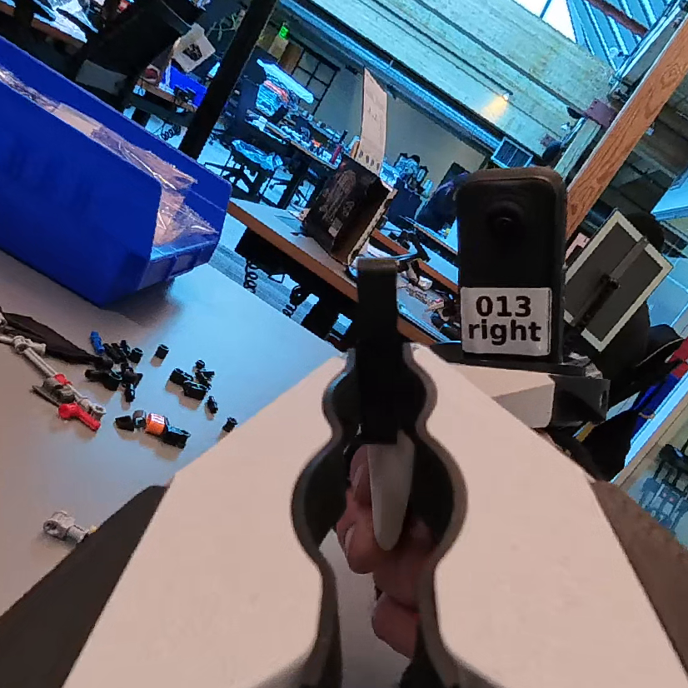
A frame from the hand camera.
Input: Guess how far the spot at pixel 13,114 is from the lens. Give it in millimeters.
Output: roughly 467 mm
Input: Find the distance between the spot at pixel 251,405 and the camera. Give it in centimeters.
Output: roughly 49.6 cm
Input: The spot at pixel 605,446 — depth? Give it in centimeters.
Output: roughly 212.6 cm
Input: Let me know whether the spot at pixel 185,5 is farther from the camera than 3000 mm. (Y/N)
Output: N
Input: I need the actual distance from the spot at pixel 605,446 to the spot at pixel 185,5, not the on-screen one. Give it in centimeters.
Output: roughly 208.8 cm
